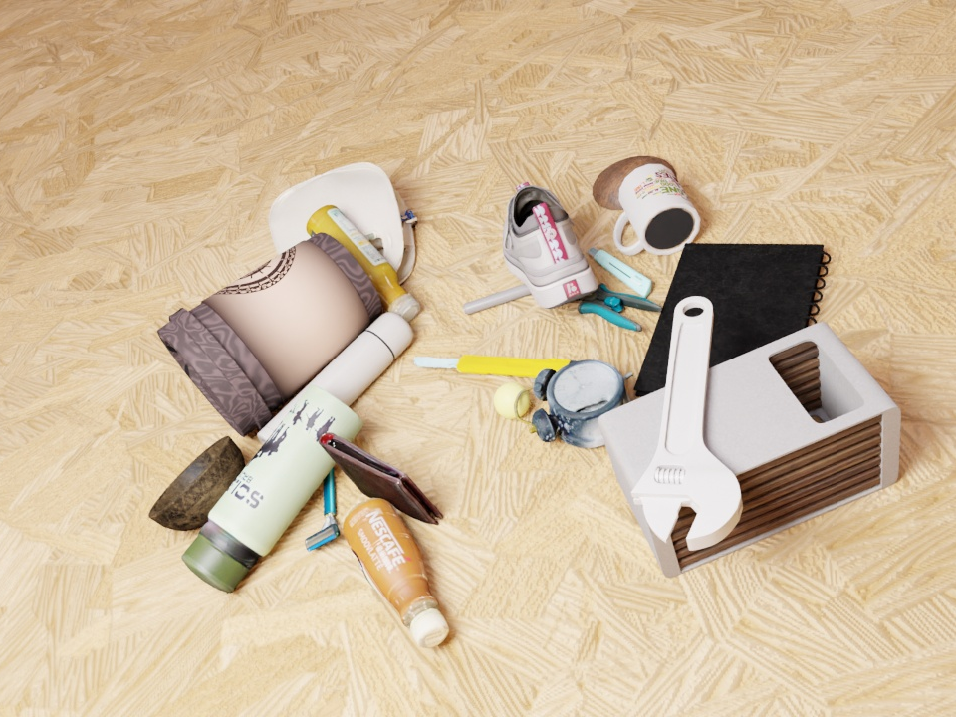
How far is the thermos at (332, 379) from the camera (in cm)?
109.5
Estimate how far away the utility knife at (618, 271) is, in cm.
111.5
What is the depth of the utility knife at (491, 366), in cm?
106.7
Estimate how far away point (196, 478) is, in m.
0.998
